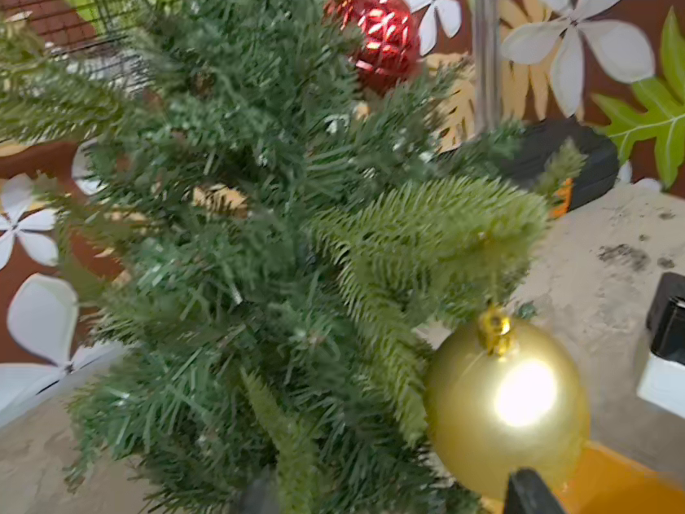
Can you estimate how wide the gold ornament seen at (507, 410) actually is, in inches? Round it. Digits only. 2
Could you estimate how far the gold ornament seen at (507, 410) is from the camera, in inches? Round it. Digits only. 7
